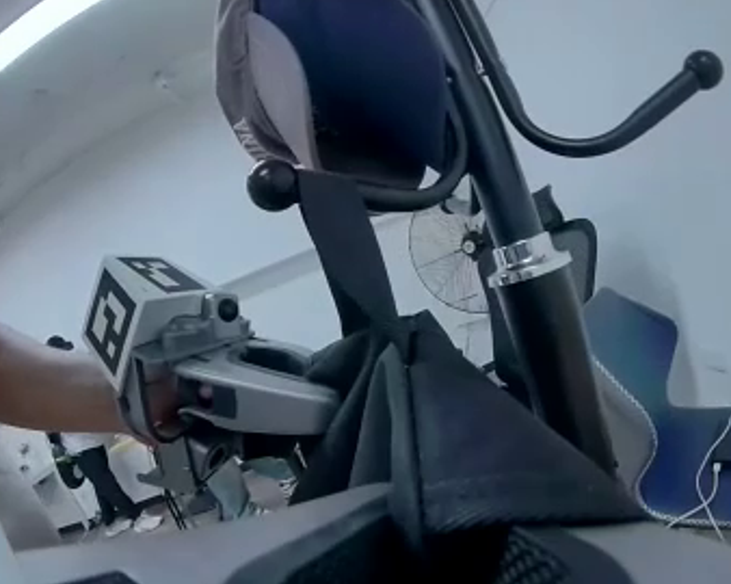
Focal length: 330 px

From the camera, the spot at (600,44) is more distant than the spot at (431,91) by 66.8 centimeters.
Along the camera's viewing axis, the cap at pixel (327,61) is 15.8 centimeters out.
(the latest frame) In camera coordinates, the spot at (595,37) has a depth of 82.1 centimeters.
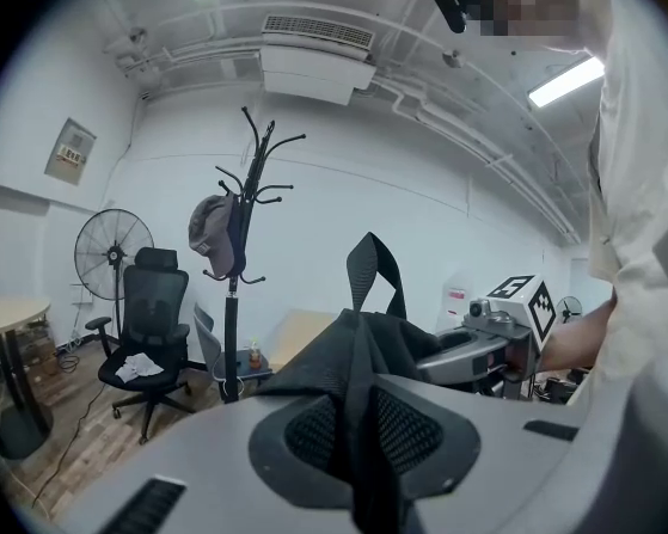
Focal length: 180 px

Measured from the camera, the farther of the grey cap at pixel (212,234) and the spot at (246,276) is the spot at (246,276).
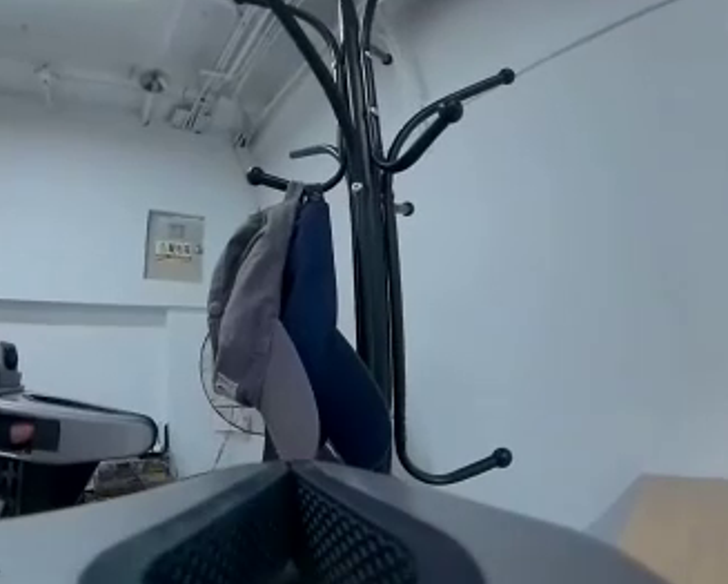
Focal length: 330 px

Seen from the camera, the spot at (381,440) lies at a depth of 28.7 centimeters.
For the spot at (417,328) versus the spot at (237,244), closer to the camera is the spot at (237,244).
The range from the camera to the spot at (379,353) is 33.5 centimeters.
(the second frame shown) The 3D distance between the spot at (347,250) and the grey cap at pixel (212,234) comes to 128.7 centimeters.
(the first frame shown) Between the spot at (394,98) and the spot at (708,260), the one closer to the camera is the spot at (394,98).
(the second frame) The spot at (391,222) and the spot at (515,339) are 177.3 centimeters apart.
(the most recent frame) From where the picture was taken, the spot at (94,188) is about 194.7 centimeters away.
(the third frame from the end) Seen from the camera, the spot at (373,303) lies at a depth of 14.6 centimeters.
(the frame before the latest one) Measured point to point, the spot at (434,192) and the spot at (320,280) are 163.7 centimeters apart.
